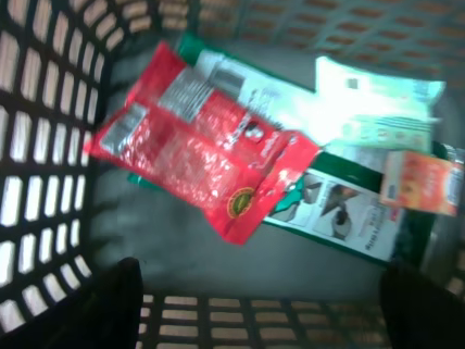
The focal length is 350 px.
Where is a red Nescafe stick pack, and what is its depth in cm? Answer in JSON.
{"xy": [183, 136], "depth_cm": 28.4}
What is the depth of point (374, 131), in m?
0.328
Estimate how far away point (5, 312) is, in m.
0.186
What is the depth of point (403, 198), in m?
0.321
